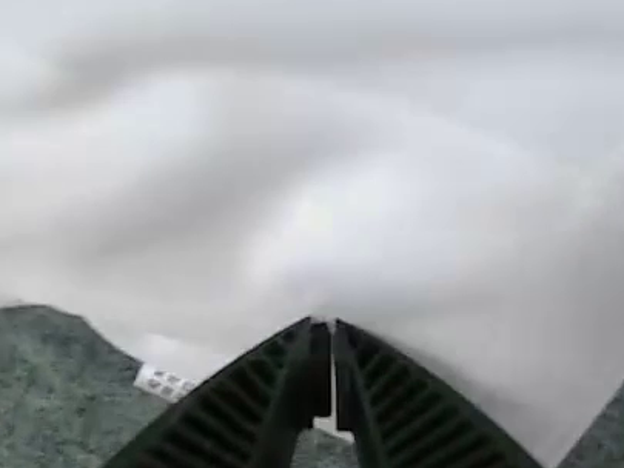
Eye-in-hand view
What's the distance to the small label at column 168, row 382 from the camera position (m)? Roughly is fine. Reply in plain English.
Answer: Roughly 0.16 m from the viewpoint.
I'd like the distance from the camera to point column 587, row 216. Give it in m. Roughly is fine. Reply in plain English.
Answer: I'd estimate 0.12 m.
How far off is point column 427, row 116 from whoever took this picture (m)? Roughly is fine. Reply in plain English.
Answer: It's 0.12 m away.
